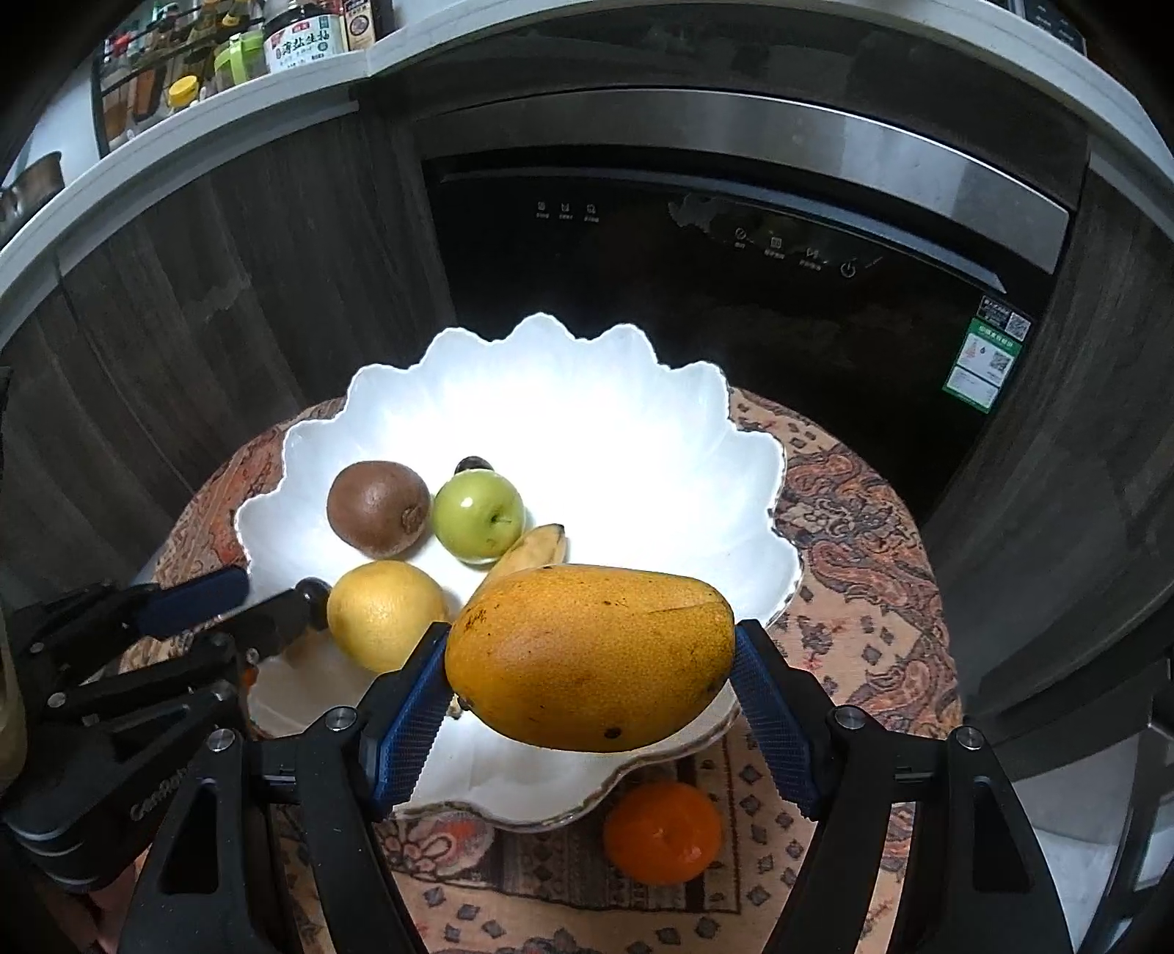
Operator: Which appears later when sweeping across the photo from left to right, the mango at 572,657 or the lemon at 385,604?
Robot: The mango.
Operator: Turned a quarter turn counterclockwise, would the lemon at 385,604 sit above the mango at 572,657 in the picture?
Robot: No.
